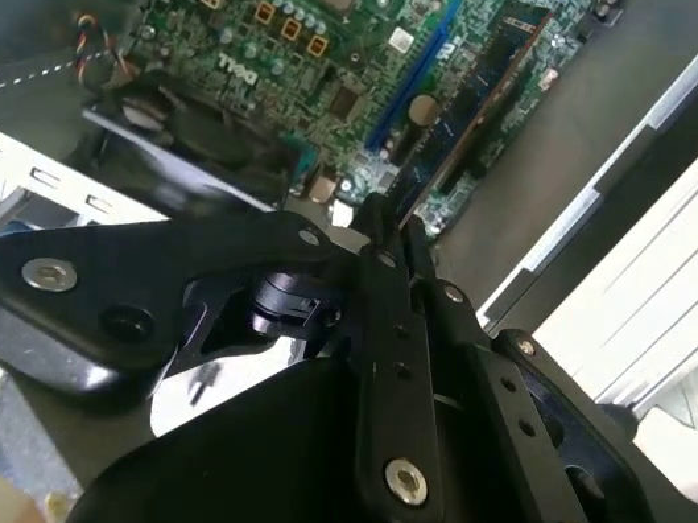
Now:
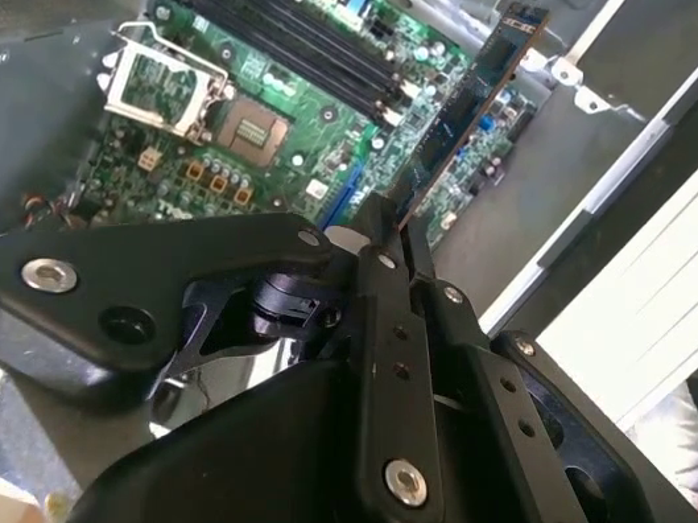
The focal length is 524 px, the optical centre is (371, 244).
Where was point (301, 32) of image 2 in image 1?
out of view
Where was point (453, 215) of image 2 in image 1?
[553, 73]
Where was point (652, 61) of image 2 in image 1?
out of view
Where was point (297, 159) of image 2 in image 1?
[381, 0]
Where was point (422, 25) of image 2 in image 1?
out of view
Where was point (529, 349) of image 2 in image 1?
on the gripper
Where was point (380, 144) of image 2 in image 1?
out of view
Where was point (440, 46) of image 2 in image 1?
out of view
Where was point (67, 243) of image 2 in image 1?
on the gripper
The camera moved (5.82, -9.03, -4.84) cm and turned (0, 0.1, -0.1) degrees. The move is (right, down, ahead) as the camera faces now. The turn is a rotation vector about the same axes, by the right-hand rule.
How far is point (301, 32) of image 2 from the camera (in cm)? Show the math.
In image 1: out of view, so can't triangulate
Estimated depth ~ 32.4 cm
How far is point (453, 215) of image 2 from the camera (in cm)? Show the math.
In image 1: (553, 73)
Lens distortion: small
With the camera's turn undone = (553, 73) rotated by (0, -0.1, 0.1) degrees = (552, 73)
Shift in y = 73 - 215 = -142 px
Pixels from centre = 73 - 244 = -171 px
Depth = (focal length * move down - pixels from centre * move ahead) / shift = (524 * (-9.03) - (-171) * (-4.84)) / (-142) = (-4731.72 - 827.64) / (-142) = -5559.36 / (-142) = 39.2 cm
